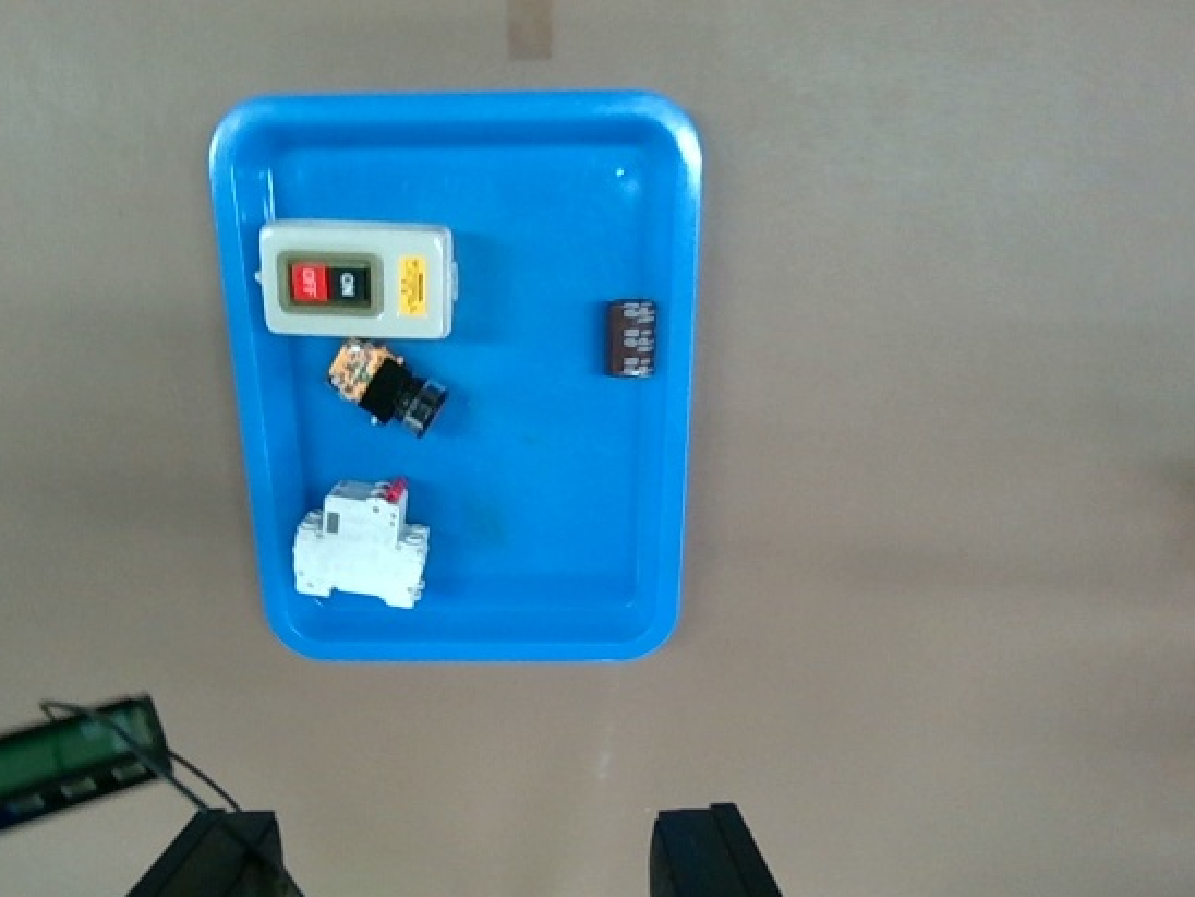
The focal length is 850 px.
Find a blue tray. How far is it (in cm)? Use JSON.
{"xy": [546, 474], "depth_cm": 53.4}
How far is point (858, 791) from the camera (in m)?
0.615
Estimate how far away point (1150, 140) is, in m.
0.456
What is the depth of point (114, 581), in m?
0.567
